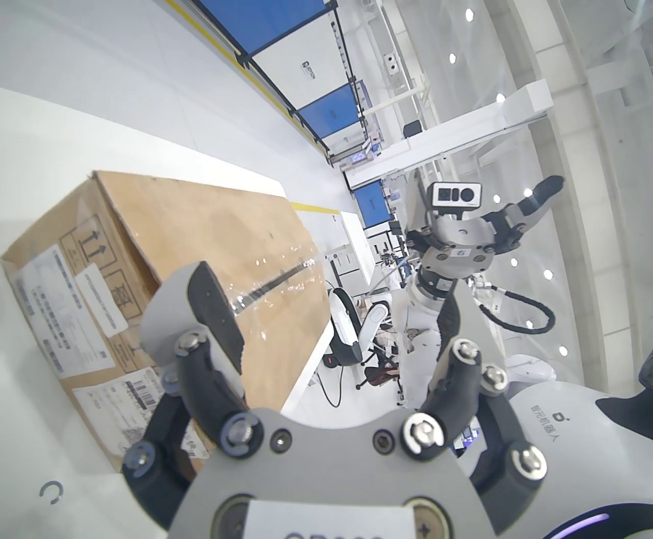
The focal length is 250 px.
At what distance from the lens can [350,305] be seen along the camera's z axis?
2372 millimetres

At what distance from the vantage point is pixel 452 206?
317 mm

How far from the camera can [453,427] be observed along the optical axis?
6.2 centimetres

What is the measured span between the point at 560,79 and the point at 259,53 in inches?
179.63

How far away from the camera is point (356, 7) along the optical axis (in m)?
4.21

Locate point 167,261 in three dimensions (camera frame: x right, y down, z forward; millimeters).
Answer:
(-115, -6, 166)

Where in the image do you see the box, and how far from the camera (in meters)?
(204, 230), 0.216 meters

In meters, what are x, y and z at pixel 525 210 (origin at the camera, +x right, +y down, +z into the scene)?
(0.180, -0.056, 0.220)

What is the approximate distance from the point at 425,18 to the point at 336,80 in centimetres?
312.2

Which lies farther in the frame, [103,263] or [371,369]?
[371,369]

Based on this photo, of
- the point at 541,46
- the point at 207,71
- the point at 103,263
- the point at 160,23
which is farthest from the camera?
the point at 541,46

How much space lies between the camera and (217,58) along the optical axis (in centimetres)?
205.1

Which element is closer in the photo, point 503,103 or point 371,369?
point 371,369

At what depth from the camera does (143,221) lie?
161 mm

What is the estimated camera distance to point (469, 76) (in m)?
4.63

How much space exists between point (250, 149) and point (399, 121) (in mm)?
4373

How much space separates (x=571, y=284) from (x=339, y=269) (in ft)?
15.50

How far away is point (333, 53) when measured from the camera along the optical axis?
277.7 cm
